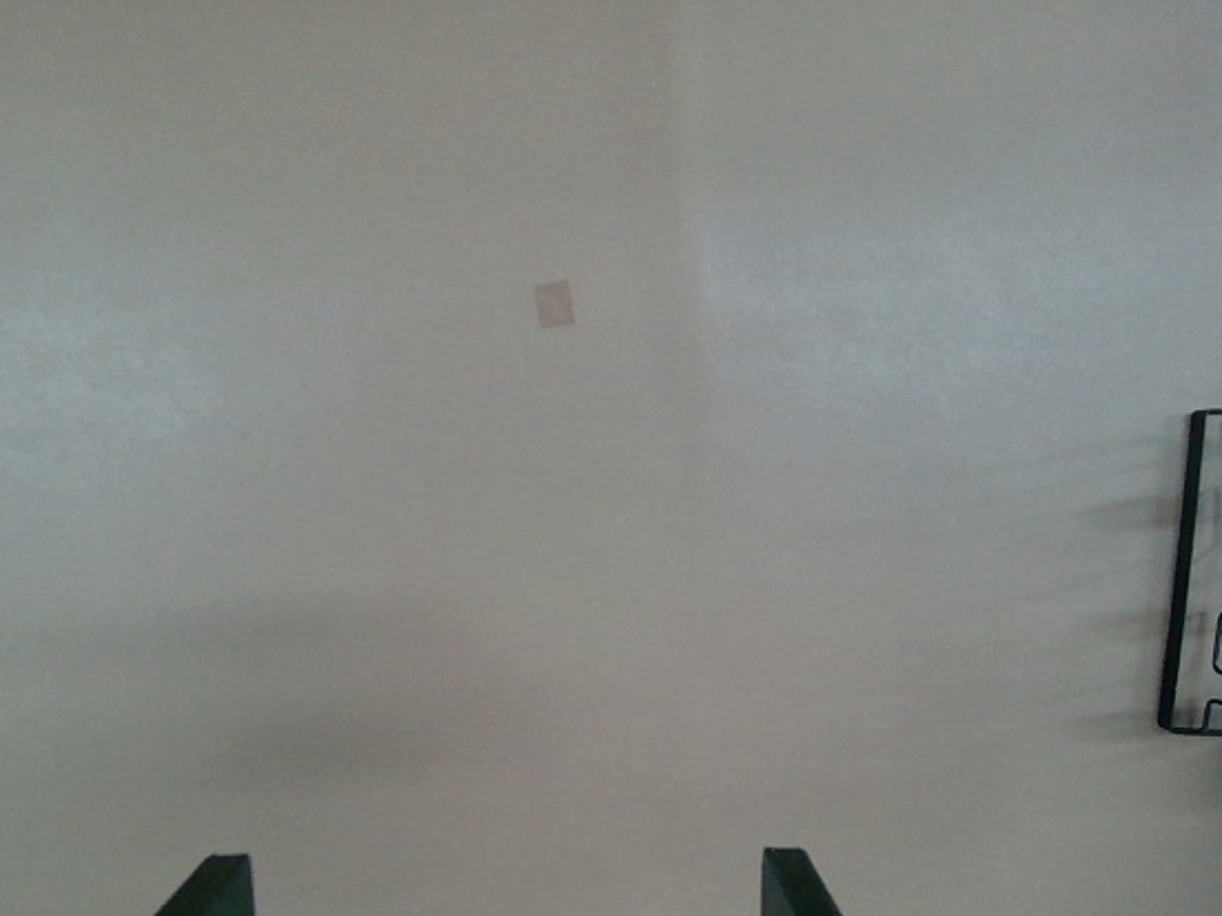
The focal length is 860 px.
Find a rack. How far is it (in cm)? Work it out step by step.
Position in the image: (1220, 577)
Opposite edges: (1213, 409), (1213, 735)
Span in the image = 735 - 409 = 326 px
Actual span ~ 22.8 cm
Depth = focal length * actual span / span in the image = 860 * 22.8 / 326 = 60.1 cm
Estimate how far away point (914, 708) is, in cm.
60.9
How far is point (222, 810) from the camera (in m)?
0.631
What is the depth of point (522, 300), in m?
0.586
